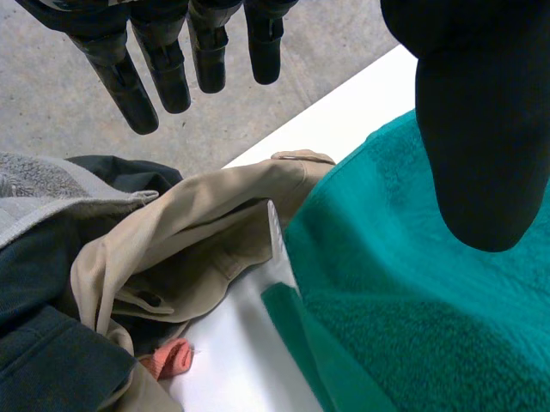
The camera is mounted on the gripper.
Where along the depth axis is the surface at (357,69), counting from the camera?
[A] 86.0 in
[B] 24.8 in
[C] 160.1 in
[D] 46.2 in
B
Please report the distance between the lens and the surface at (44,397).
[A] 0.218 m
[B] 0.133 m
B
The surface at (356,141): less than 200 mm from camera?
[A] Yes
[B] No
B
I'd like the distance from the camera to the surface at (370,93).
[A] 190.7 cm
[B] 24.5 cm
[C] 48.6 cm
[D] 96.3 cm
C
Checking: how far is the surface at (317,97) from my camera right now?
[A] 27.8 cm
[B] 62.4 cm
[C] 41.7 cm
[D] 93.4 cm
B
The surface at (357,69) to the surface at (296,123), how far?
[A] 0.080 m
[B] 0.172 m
B
